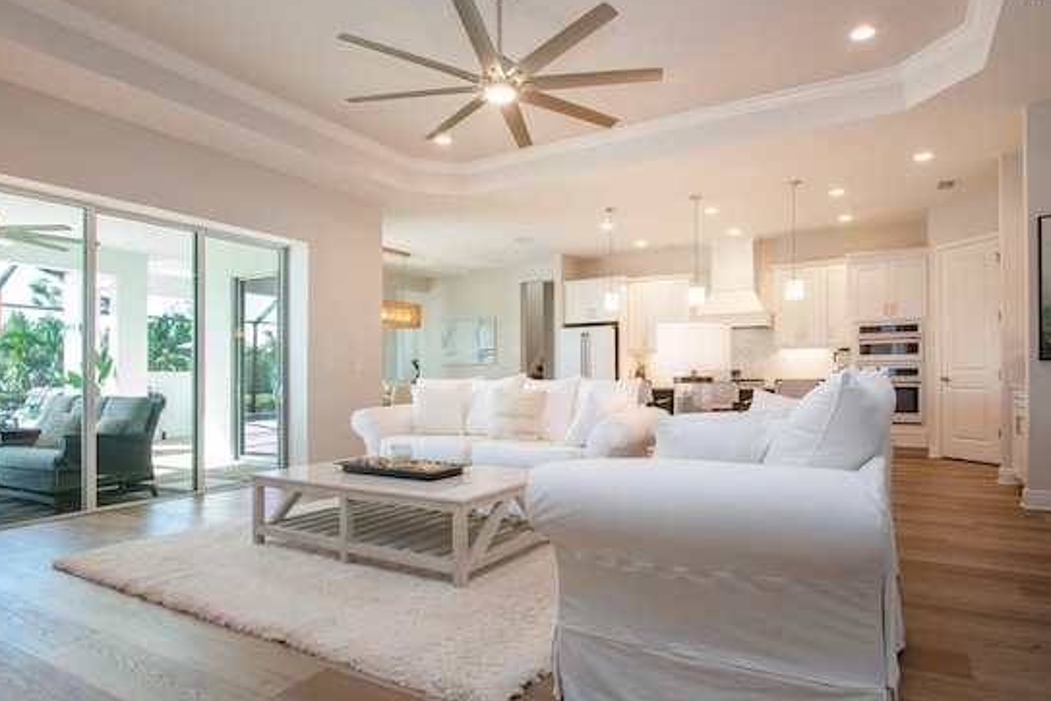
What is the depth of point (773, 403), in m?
2.29
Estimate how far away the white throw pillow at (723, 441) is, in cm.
196.5
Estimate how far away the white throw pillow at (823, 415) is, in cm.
175.7
